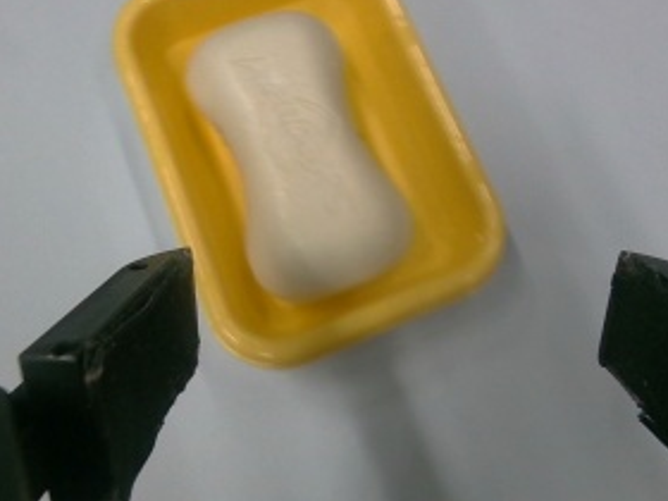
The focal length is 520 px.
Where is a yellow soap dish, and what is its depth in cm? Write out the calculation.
Pixel: (280, 332)
Endpoints: (164, 199), (439, 89)
Size in the image = sqrt((439 - 164)^2 + (199 - 89)^2) = 296 px
Actual size: about 9.1 cm
Depth = focal length * actual size / size in the image = 520 * 9.1 / 296 = 16.0 cm
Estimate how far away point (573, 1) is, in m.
0.213
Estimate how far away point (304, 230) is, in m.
0.148
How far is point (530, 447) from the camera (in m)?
0.180
